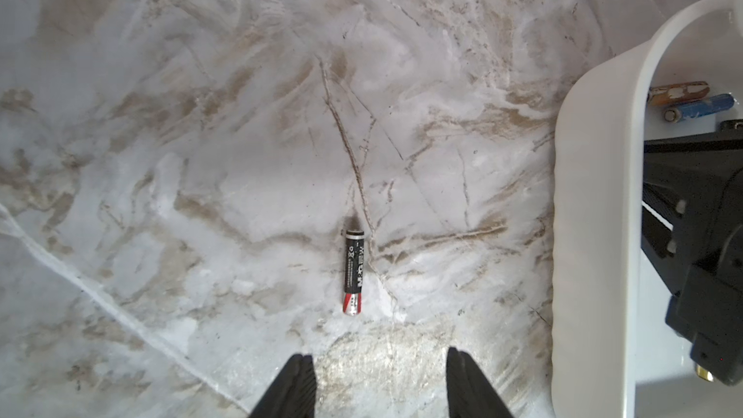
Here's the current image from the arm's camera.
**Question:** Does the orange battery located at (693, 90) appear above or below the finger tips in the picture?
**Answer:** above

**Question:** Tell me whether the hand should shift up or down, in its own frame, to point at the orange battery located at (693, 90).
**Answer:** up

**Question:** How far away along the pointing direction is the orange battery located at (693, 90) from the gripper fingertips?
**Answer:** 14.2 cm

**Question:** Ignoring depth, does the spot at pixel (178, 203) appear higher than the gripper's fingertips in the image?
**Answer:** yes

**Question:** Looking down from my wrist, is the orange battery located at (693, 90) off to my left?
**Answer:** no

